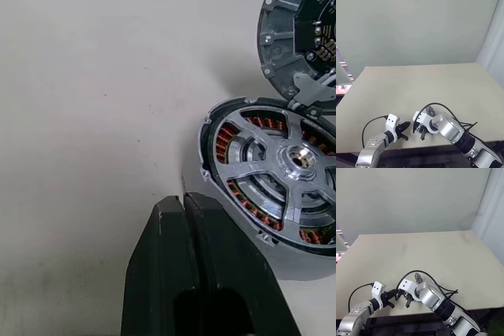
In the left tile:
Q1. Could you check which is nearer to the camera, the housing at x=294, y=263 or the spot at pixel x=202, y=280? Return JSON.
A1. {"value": "spot at pixel x=202, y=280"}

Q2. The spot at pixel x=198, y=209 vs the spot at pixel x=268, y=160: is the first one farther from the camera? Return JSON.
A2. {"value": false}

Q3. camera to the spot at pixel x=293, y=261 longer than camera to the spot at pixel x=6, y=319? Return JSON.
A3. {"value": true}

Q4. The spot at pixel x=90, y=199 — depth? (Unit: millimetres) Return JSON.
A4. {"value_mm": 133}

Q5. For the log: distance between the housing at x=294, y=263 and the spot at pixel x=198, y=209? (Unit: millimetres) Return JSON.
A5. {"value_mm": 70}

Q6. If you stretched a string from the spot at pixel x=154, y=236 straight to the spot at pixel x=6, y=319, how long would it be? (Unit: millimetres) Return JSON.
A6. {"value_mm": 67}

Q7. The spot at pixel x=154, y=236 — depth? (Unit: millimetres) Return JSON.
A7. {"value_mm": 73}

